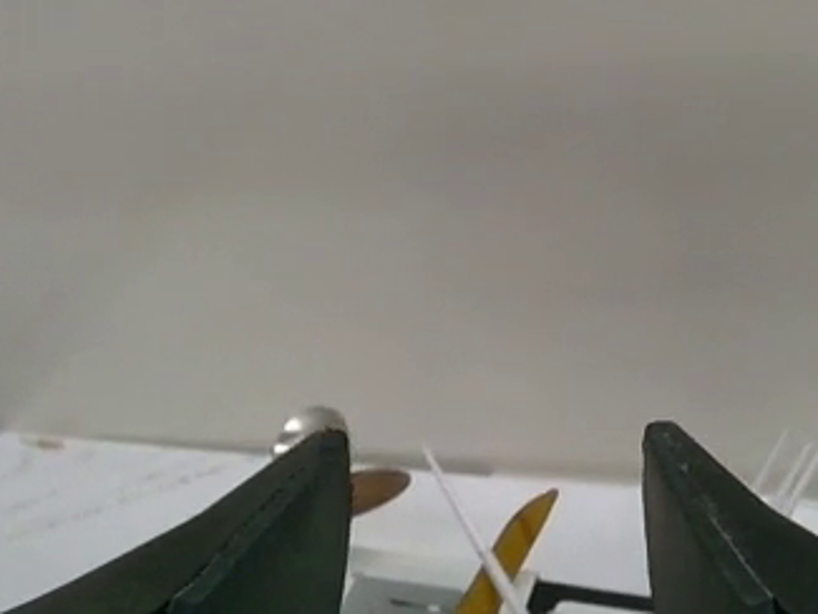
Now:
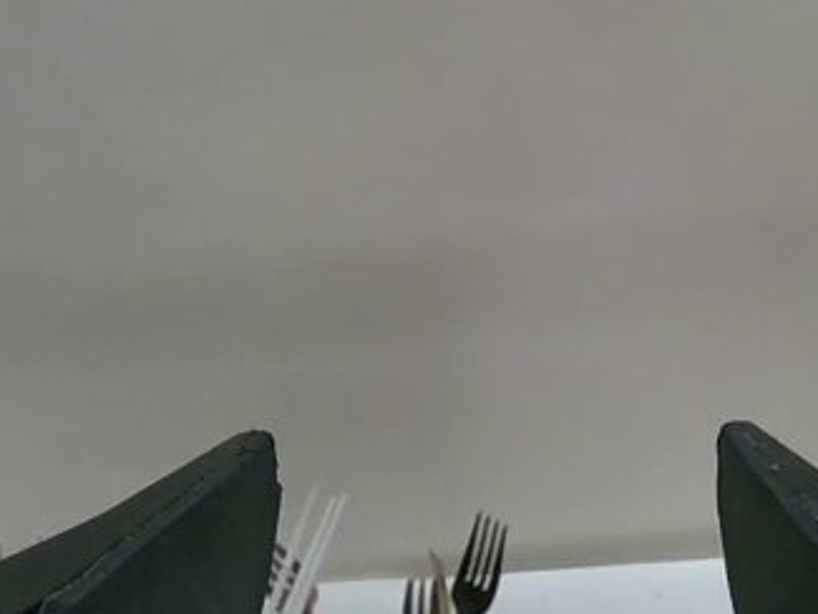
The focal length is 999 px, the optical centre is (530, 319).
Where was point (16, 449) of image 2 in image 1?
[373, 296]
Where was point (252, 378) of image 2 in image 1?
[670, 233]
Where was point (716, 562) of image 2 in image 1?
out of view
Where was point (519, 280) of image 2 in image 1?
out of view
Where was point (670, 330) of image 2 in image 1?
out of view
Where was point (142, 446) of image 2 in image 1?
[519, 307]
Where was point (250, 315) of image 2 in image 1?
[677, 147]
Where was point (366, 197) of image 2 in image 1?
out of view
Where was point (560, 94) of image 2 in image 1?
out of view
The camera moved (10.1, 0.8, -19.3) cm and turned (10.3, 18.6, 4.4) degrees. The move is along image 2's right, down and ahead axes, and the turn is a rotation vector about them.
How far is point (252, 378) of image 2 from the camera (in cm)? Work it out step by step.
Match in image 1: (670, 233)
Lens distortion: small
Corrected for the turn = (670, 233) rotated by (-10.3, -18.6, -4.4) degrees = (342, 417)
Shift in x = 342 - 252 = 90 px
Pixels from centre = 342 - 530 = -188 px
Depth = (focal length * move right - pixels from centre * move ahead) / shift = (999 * 10.1 - (-188) * (-19.3)) / 90 = (10089.9 - 3628.4) / 90 = 6461.5 / 90 = 71.8 cm
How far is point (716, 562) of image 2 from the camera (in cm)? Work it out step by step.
Match in image 1: out of view, so can't triangulate
Depth: about 79.0 cm
